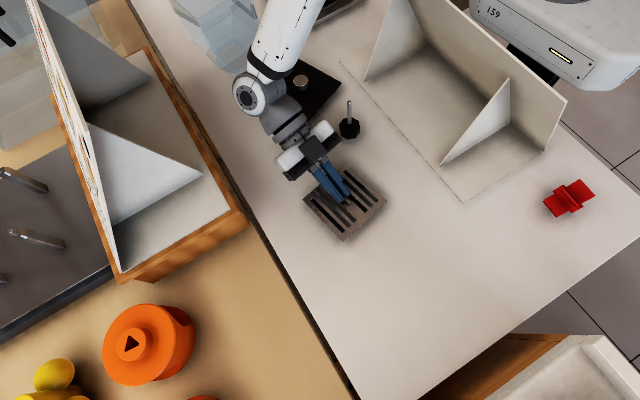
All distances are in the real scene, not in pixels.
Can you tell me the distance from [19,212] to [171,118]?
1.161 feet

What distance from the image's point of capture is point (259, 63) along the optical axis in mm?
488

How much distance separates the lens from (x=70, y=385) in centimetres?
55.0

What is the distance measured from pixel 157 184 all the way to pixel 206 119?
0.857ft

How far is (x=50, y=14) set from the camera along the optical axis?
486 millimetres

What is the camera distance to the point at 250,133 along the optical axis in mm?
709

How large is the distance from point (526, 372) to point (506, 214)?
0.865ft

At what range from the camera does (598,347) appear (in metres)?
0.398

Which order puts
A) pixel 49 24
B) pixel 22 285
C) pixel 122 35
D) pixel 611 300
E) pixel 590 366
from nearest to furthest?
pixel 590 366 < pixel 49 24 < pixel 22 285 < pixel 122 35 < pixel 611 300

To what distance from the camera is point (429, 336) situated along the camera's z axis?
0.536 meters

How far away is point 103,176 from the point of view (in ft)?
1.472

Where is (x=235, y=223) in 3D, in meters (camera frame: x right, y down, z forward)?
(-0.150, 0.042, 0.591)

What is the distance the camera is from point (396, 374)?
20.50 inches

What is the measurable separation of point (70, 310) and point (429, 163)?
28.35 inches

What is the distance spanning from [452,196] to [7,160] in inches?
37.56

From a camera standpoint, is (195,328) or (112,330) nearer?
(112,330)

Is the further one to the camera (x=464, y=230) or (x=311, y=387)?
(x=464, y=230)

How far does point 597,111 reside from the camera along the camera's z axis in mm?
1539

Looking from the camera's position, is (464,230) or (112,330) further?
(464,230)

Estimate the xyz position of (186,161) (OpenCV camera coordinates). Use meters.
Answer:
(-0.232, -0.067, 0.576)

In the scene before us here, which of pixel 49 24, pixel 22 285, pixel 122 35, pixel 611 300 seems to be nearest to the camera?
pixel 49 24

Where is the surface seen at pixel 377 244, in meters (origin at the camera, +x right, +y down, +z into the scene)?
(0.104, 0.080, 0.598)

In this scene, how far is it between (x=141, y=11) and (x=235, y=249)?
72.0cm
